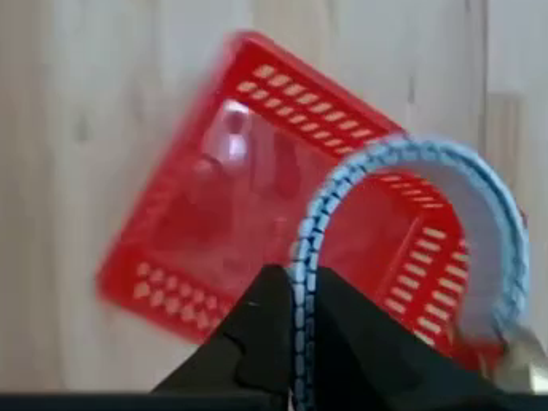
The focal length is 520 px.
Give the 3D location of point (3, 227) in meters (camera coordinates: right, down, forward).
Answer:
(-0.120, 0.010, 0.223)

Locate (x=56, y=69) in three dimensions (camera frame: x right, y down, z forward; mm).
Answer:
(-96, -60, 224)

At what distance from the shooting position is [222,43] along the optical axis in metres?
0.244

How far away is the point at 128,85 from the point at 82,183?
0.050 metres

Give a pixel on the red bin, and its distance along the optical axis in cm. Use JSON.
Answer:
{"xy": [265, 214], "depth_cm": 25.6}

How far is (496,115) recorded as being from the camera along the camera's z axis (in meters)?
0.292

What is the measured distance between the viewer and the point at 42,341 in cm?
23.3

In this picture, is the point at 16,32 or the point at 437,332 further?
the point at 437,332

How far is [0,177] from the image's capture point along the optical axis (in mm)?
221

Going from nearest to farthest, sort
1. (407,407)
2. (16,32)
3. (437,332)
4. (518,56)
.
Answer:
1. (407,407)
2. (16,32)
3. (437,332)
4. (518,56)

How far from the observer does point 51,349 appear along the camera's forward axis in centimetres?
23.4

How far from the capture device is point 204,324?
9.80 inches

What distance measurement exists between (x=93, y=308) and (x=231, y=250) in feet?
0.230

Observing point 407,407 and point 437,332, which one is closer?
point 407,407

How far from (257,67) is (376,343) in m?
0.188

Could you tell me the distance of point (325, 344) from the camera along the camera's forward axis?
0.084 meters

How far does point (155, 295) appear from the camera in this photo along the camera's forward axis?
24.2 cm

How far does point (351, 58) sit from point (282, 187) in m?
0.074
